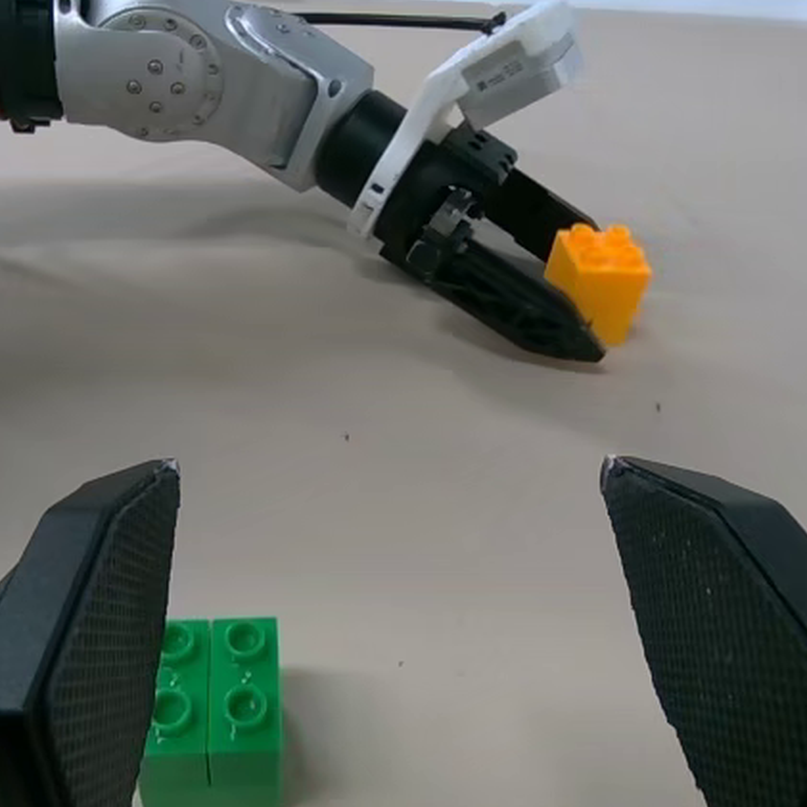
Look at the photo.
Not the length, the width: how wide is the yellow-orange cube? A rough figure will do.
43 millimeters
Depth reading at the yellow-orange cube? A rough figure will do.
299 millimeters
